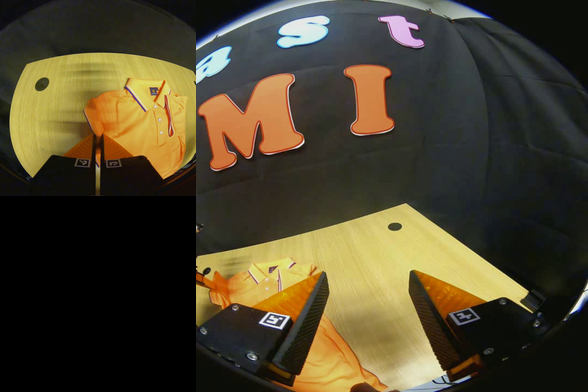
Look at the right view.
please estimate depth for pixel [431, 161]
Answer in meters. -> Approx. 0.734m
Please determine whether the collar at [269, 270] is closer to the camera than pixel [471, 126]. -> Yes
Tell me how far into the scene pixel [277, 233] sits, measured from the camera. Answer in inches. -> Approx. 22.9in
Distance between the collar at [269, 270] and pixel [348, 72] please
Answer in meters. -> Approx. 0.771m
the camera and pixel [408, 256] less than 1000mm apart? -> Yes
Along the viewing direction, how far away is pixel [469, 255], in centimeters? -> Approx. 47.2cm
